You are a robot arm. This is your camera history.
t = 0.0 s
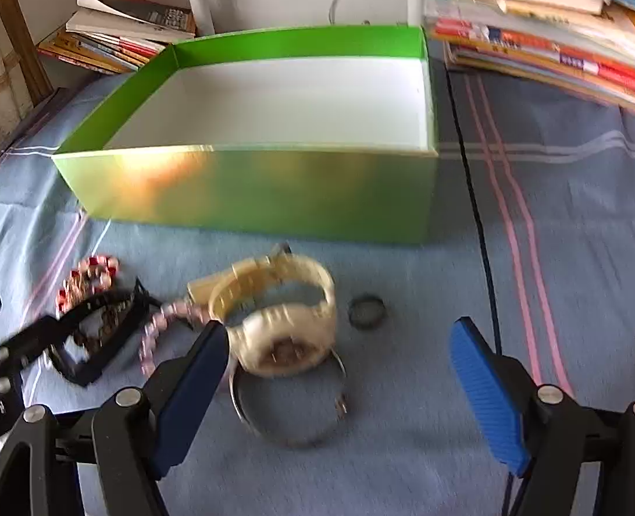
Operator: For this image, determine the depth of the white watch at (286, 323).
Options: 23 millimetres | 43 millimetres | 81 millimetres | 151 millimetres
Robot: 151 millimetres
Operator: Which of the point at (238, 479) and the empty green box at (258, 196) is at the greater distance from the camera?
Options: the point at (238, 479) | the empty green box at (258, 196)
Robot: the empty green box at (258, 196)
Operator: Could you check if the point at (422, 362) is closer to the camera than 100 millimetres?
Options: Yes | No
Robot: No
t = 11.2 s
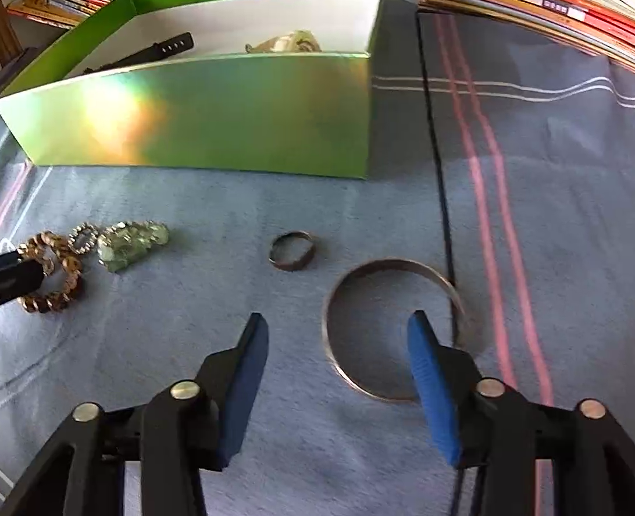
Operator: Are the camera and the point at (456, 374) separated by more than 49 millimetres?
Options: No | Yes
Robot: Yes
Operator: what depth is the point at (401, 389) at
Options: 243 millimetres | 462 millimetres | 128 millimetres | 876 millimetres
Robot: 128 millimetres
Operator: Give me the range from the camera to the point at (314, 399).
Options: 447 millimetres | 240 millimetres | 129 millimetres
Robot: 129 millimetres
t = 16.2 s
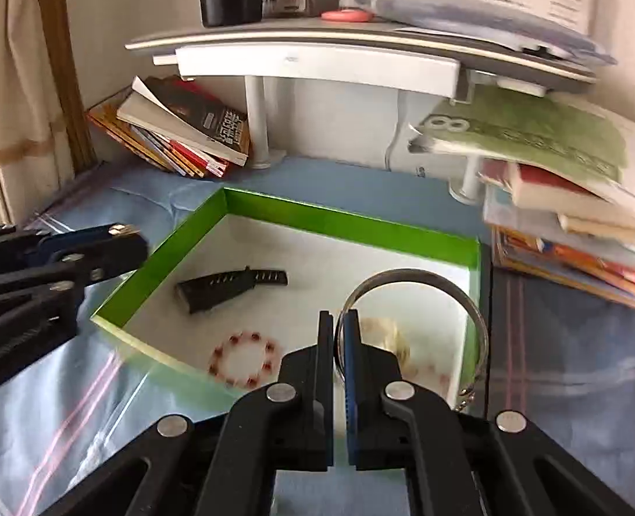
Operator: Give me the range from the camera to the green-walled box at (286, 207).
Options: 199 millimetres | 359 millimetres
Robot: 359 millimetres
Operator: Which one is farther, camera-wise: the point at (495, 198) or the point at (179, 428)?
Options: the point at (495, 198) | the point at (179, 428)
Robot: the point at (495, 198)
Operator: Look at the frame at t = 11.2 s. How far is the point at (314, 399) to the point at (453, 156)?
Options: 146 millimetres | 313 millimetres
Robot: 146 millimetres
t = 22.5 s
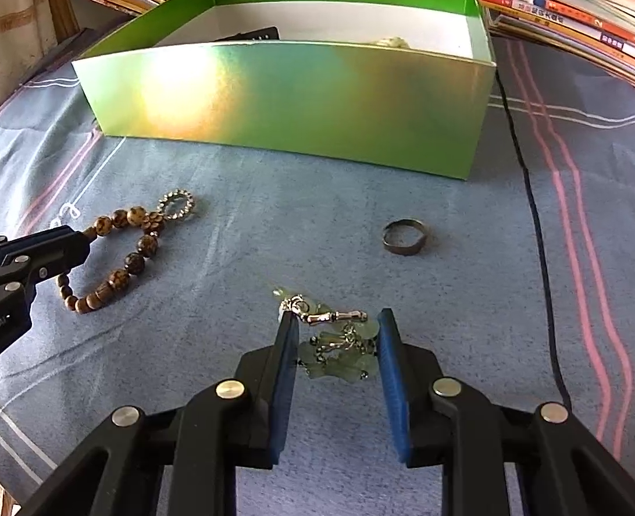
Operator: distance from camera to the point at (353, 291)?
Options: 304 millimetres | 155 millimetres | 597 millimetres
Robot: 155 millimetres
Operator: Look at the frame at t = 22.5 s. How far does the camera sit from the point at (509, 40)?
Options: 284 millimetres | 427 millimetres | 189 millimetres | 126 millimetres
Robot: 284 millimetres
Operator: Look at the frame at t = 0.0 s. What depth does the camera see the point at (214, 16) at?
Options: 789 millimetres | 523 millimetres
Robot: 523 millimetres
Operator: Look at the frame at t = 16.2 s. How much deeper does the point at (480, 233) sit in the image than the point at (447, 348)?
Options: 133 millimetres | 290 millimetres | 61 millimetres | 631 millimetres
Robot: 133 millimetres
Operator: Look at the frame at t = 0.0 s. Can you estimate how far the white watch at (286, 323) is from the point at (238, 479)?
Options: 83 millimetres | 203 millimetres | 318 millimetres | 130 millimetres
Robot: 83 millimetres
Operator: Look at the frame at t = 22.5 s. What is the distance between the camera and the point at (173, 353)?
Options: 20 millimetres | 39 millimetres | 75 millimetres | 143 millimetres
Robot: 143 millimetres
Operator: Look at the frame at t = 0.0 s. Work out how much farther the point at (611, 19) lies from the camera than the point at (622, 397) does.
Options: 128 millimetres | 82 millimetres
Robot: 82 millimetres
